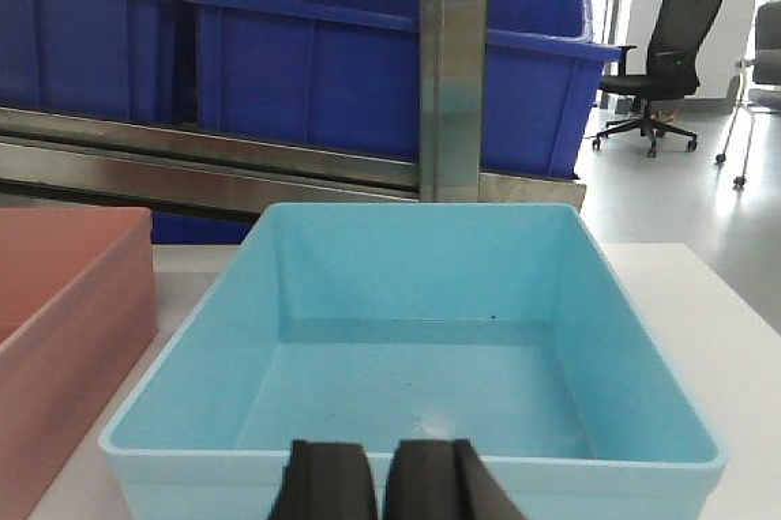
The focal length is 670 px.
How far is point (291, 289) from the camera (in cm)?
55.7
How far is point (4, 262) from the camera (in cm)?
49.7
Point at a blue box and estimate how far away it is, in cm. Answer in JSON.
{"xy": [417, 369], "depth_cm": 48.7}
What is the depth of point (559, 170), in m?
0.767
